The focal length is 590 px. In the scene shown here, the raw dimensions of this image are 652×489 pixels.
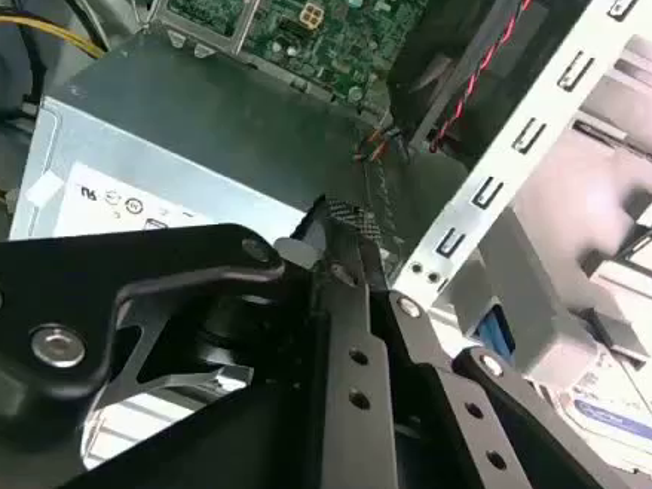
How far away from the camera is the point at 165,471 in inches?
2.71

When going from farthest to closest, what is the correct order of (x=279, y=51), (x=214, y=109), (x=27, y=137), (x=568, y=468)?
1. (x=27, y=137)
2. (x=279, y=51)
3. (x=214, y=109)
4. (x=568, y=468)

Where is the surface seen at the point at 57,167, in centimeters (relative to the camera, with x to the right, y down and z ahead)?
(-9.7, -2.8, 20.8)

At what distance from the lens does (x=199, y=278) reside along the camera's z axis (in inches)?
4.00

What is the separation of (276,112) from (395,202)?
3.18 inches

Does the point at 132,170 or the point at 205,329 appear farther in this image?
the point at 132,170

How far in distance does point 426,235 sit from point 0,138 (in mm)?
268

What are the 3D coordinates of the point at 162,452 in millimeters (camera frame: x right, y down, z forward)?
(-20, 26, 72)

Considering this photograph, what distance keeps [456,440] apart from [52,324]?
6.0 cm

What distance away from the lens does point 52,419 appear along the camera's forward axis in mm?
68

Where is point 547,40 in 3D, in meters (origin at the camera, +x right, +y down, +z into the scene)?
(0.066, -0.061, 0.180)

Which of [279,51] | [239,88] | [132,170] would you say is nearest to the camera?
[132,170]

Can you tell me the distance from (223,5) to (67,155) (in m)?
0.147

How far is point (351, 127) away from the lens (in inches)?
12.85

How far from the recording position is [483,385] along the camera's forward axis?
0.118m

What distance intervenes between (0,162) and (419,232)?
0.243 metres

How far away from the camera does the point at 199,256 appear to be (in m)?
0.106

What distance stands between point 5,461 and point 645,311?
0.447 metres

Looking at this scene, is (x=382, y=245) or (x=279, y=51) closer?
(x=382, y=245)

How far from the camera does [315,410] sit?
81 millimetres

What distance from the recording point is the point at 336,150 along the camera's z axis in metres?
0.284

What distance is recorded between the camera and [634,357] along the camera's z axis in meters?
0.400

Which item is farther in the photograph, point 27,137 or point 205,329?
point 27,137
